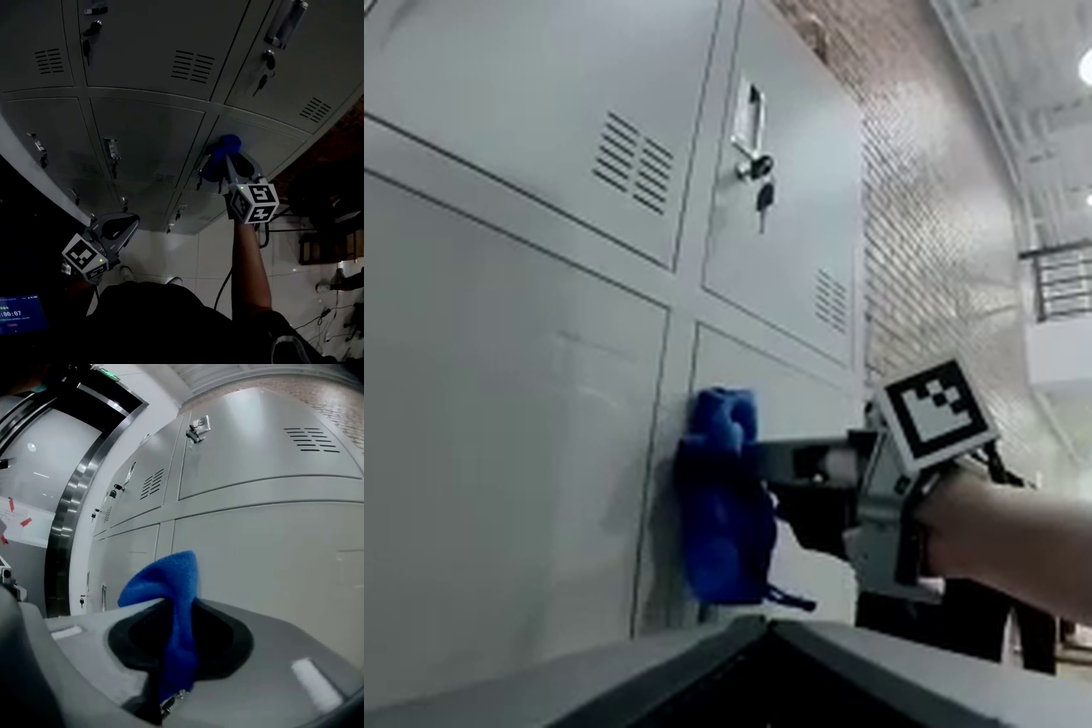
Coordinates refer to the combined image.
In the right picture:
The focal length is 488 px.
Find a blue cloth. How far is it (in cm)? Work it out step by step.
Pixel: (719, 508)
Opposite edges: (681, 520), (771, 494)
Apparent size = sqrt((771 - 681)^2 + (520 - 494)^2) = 94 px
Physical size: about 6.9 cm
Depth = focal length * physical size / apparent size = 488 * 6.9 / 94 = 35.8 cm
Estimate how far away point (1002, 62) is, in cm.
400.9
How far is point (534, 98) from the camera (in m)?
0.276
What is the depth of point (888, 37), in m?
2.541
